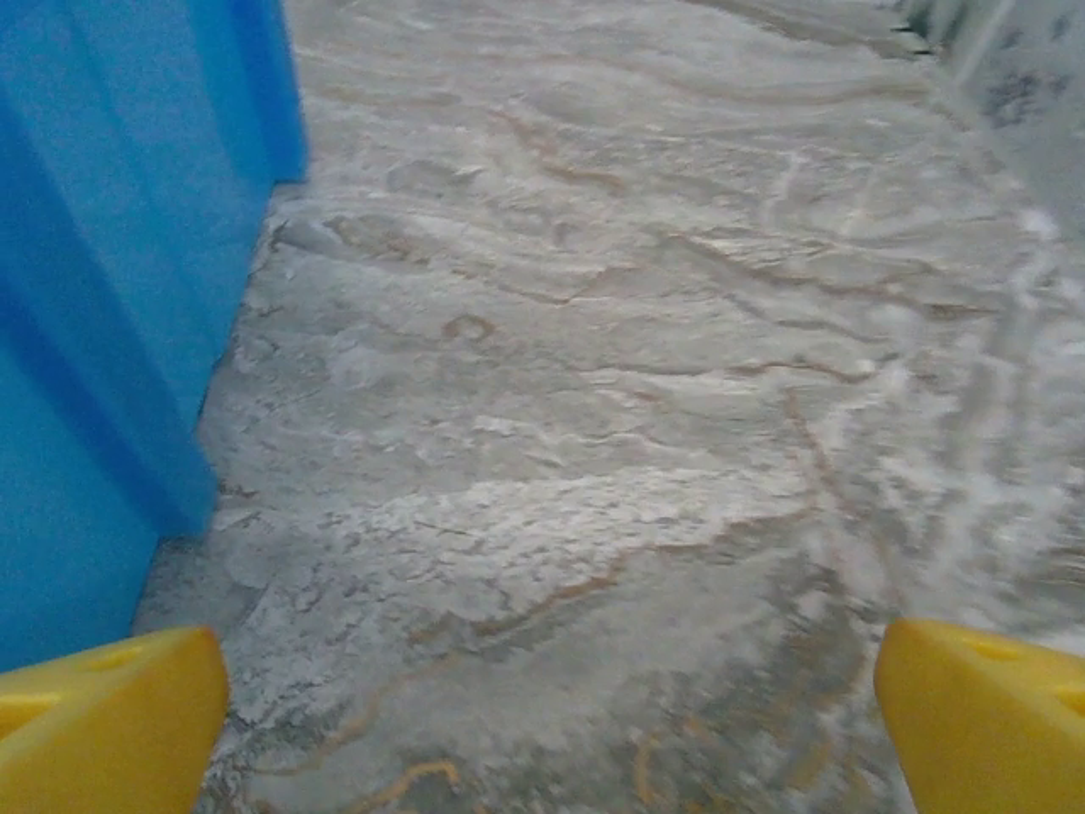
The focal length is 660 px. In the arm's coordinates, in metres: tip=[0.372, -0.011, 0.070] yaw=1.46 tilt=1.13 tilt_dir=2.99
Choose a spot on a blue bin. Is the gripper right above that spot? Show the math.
Blue bin: at (153, 131)
Spot straight below the gripper: (531, 746)
Error right in the picture ≈ -0.084 m
Error up in the picture ≈ 0.099 m
Picture right, in the arm's axes = (cos(yaw), sin(yaw)) = (cos(1.46), sin(1.46)) = (0.111, 0.994)
Picture up, in the arm's axes = (-sin(yaw), cos(yaw)) = (-0.994, 0.111)
Move = error right × picture right + error up × picture up = -0.084 × (0.111, 0.994) + 0.099 × (-0.994, 0.111) = (-0.108, -0.073) m
Target = tip + move = (0.372, -0.011) + (-0.108, -0.073) = (0.264, -0.084) m
Length of the move = √((-0.108)² + (-0.073)²) = 0.130 m
Lined up (within 0.02 m)? 0.130 ≥ 0.02, so no
